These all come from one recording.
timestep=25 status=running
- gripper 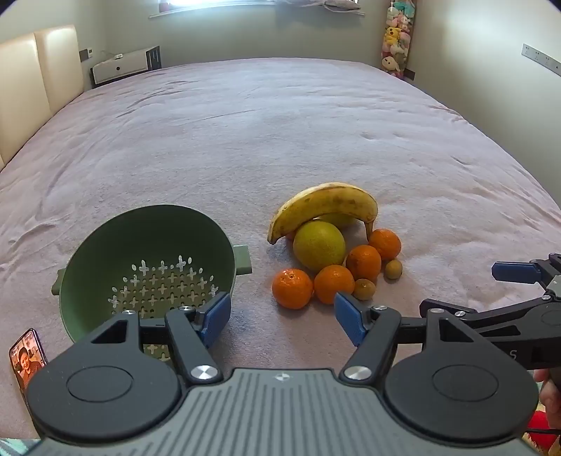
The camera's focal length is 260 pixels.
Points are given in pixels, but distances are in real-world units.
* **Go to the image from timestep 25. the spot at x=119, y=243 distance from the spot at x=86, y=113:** 98cm
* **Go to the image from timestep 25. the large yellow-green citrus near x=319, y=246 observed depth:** 30cm
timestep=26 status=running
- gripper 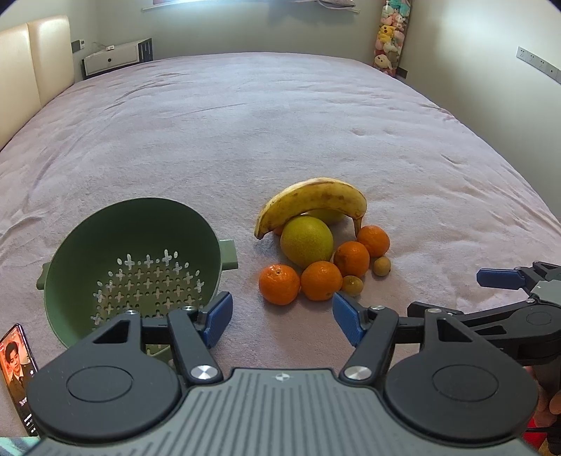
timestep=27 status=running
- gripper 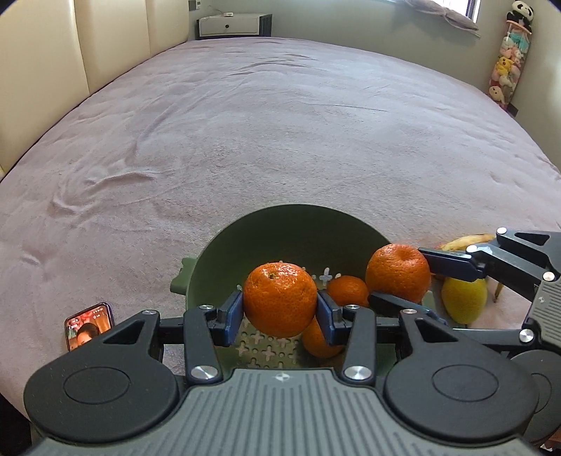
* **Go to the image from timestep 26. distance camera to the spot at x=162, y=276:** 30cm
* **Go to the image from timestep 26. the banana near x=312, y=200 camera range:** 31cm
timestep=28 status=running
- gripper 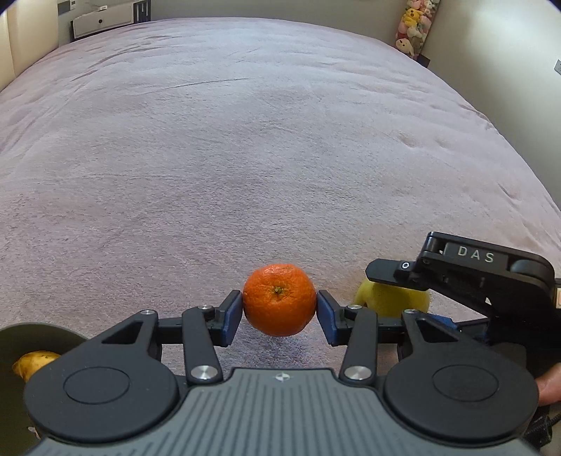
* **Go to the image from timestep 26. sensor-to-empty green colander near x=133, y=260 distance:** 30cm
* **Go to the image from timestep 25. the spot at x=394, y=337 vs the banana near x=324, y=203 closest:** the spot at x=394, y=337
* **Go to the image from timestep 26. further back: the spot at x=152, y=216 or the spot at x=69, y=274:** the spot at x=152, y=216
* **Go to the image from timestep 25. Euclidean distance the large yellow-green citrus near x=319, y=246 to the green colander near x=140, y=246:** 23cm
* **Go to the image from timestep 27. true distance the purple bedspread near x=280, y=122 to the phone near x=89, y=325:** 49cm
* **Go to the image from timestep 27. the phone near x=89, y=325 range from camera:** 22cm
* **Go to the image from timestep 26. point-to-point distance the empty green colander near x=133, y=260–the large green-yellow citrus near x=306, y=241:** 22cm
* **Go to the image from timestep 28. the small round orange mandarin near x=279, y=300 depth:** 13cm
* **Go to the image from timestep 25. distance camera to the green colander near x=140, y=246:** 30cm
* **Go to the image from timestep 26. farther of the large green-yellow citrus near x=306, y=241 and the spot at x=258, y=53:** the spot at x=258, y=53
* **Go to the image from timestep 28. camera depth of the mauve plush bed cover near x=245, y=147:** 32cm
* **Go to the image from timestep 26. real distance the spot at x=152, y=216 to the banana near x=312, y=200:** 19cm
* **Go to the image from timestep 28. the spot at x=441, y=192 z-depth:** 33cm
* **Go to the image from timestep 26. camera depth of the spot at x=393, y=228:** 38cm
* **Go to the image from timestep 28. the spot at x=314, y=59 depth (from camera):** 60cm
